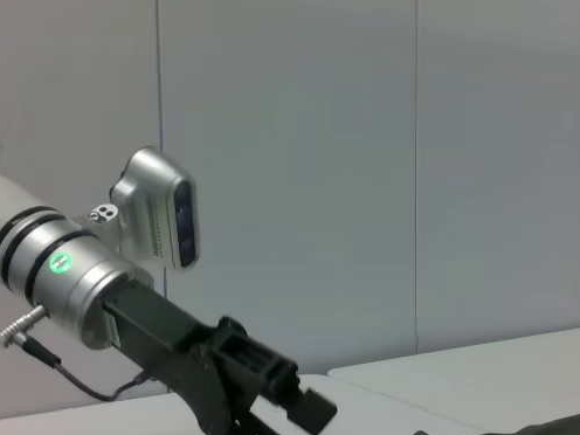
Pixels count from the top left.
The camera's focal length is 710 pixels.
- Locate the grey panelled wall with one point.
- (x=389, y=136)
